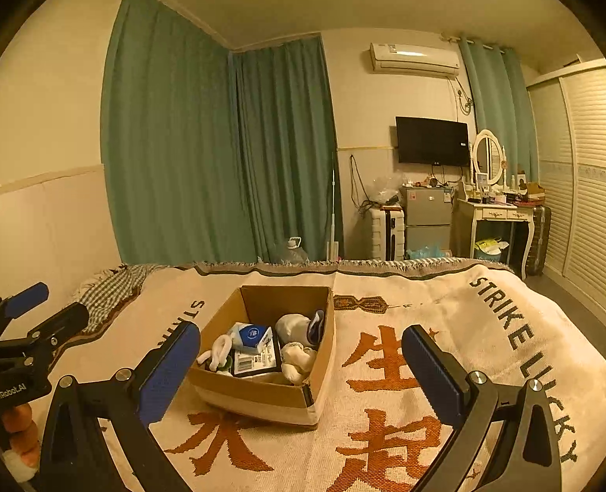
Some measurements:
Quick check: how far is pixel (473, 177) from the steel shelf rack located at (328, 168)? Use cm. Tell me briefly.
The camera can't see the steel shelf rack from here.
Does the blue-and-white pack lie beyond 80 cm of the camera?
Nope.
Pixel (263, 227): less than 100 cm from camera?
Nope.
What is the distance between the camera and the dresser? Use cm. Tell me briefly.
The dresser sits about 151.5 cm away.
